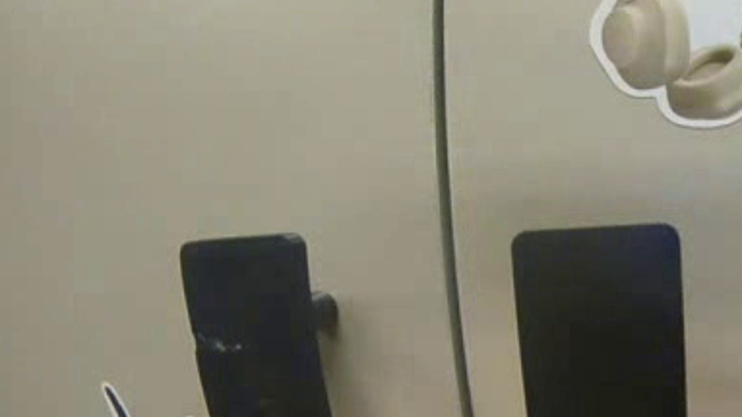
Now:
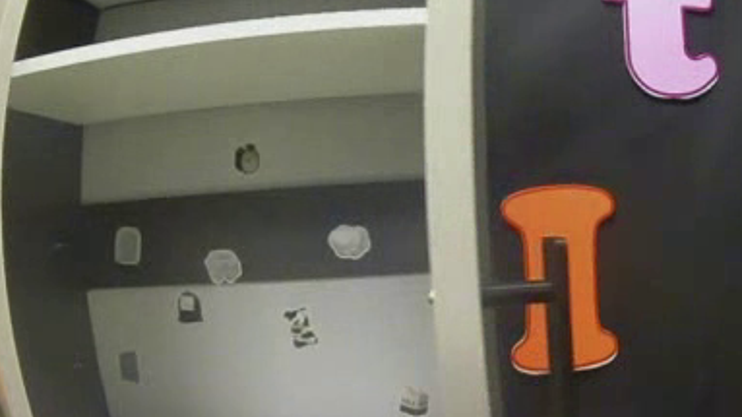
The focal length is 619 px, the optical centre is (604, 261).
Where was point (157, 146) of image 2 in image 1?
hidden
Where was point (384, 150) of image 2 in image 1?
hidden
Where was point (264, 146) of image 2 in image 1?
hidden
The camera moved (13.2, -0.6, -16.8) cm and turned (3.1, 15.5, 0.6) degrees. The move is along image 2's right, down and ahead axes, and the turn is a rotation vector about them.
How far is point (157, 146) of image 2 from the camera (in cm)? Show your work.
Same point in image 1: hidden, so can't triangulate
Depth ≈ 64.2 cm
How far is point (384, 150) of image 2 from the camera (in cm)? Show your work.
Same point in image 1: hidden, so can't triangulate
Depth ≈ 75.1 cm
